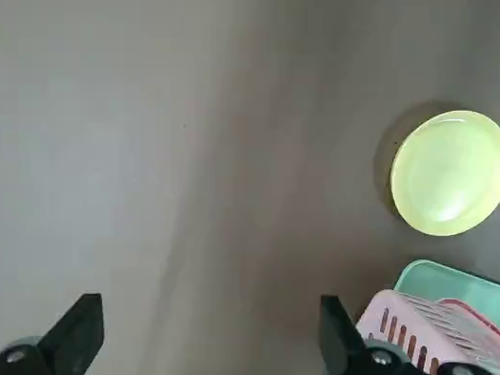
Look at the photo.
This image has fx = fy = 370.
Exceeds 0.4 m in width: the yellow plate at x=450, y=175? Answer in JSON. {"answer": false}
Estimate how far from the lens the yellow plate at x=450, y=175 is. Measure in meters. Answer in JSON. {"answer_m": 0.547}
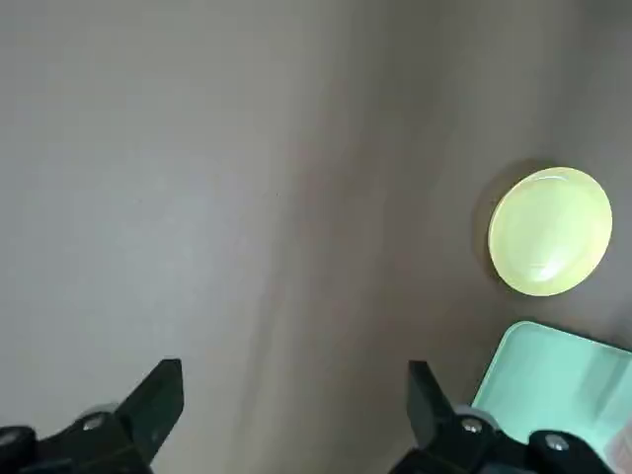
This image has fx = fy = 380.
Estimate how far from the lens the yellow plate at x=551, y=222 is. Measure in meters. Answer in JSON. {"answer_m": 0.550}
